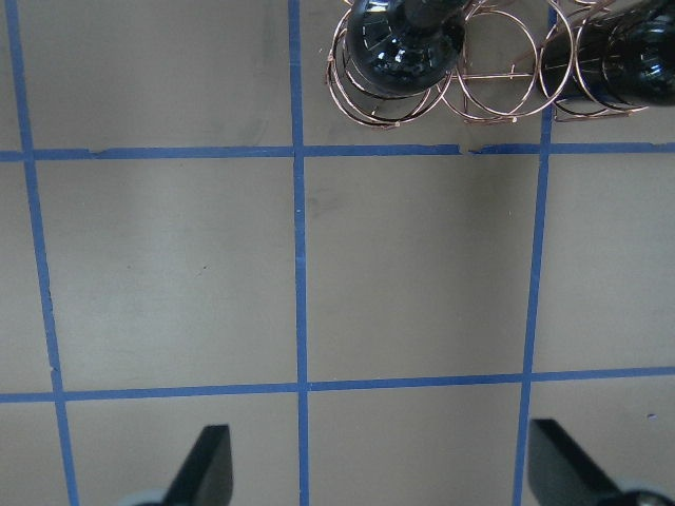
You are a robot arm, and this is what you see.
From the camera's viewpoint, the farther of point column 569, row 53 and point column 13, row 274 is point column 13, row 274.
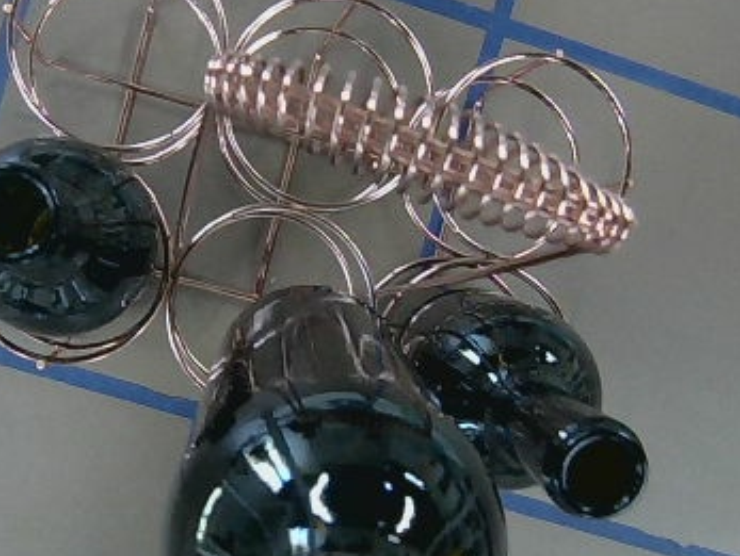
From the camera's viewpoint, the farther of point column 22, row 439 and the held bottle at column 338, row 520 is point column 22, row 439.
